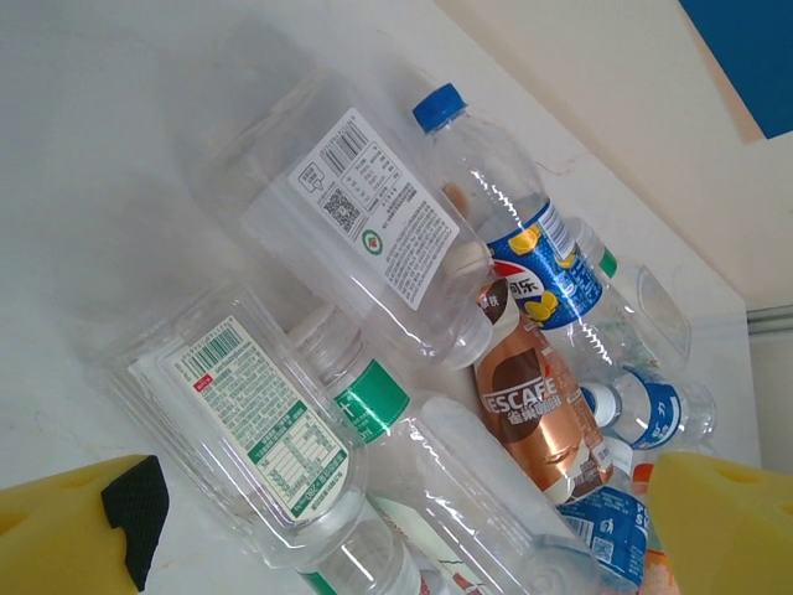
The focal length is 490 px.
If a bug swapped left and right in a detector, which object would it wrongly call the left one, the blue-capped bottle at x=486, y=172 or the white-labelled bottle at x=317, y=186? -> the blue-capped bottle
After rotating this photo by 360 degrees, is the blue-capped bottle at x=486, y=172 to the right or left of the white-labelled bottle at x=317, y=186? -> right
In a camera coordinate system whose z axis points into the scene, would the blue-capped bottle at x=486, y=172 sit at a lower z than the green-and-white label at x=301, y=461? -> no
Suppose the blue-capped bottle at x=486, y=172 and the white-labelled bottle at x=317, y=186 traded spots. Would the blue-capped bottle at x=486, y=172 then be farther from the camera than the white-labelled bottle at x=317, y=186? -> no
